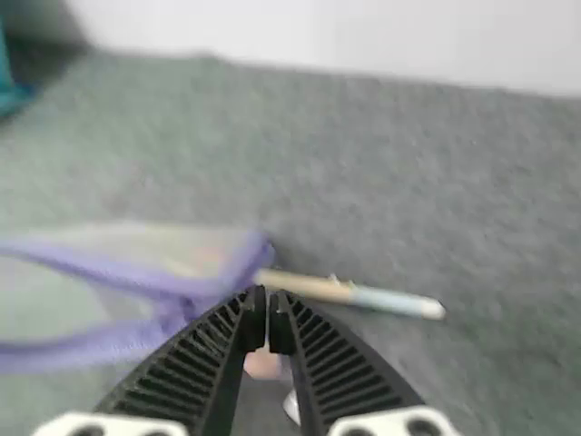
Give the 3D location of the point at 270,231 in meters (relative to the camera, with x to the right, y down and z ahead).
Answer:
(-0.024, 0.011, 0.343)

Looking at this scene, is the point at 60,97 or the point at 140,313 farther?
the point at 60,97

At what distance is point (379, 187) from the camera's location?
0.35m

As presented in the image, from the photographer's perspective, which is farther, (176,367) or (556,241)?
(556,241)

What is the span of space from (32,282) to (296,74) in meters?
0.32

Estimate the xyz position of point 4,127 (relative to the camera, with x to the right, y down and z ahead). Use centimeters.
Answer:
(-32.6, -10.1, 45.3)

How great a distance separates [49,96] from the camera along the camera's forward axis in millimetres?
476

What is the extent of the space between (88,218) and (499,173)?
36.3cm

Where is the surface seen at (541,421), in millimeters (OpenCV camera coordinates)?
(148, 124, 249)

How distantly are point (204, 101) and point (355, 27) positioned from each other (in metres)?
0.17

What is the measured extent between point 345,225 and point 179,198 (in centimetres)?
15.3

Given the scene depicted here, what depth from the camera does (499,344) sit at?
0.28 metres

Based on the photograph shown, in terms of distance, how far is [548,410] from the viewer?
0.25m

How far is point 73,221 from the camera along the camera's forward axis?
1.215ft

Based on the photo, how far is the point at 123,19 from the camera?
0.48 metres

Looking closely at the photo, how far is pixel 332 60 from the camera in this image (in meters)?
0.44

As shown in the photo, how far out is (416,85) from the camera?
0.42m

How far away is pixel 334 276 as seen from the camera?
31.4 cm

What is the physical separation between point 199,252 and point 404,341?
0.17m

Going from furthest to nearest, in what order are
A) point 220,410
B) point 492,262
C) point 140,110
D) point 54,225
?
point 140,110
point 54,225
point 492,262
point 220,410

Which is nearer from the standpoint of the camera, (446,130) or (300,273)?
(300,273)

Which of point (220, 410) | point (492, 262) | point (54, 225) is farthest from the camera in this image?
point (54, 225)

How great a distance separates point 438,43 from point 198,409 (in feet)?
1.30
